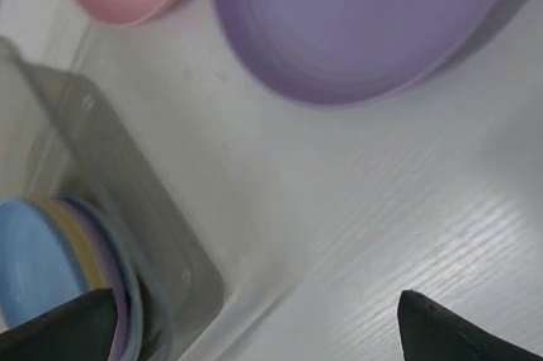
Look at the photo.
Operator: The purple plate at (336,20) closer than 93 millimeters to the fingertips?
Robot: No
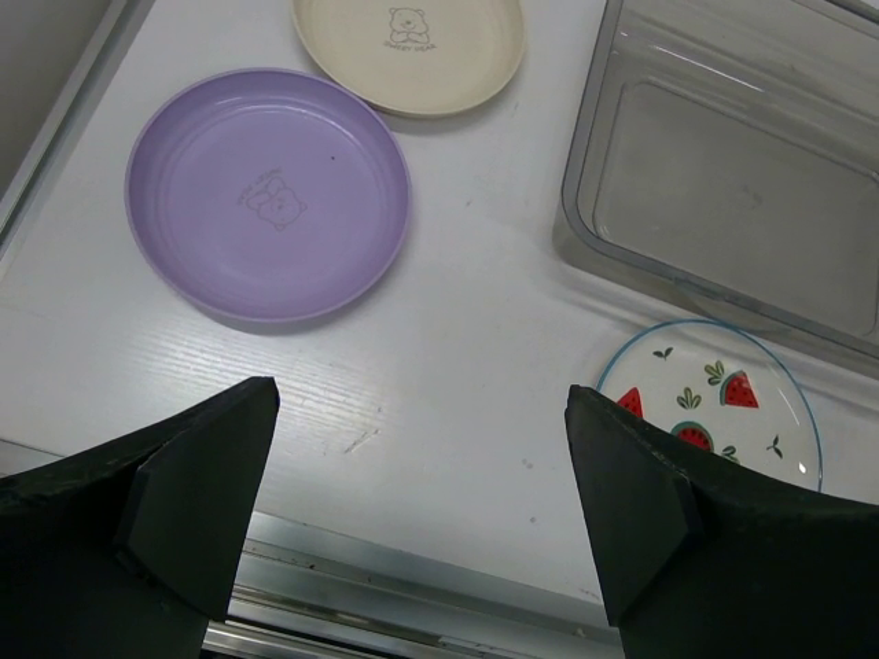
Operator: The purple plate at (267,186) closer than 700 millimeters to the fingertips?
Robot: Yes
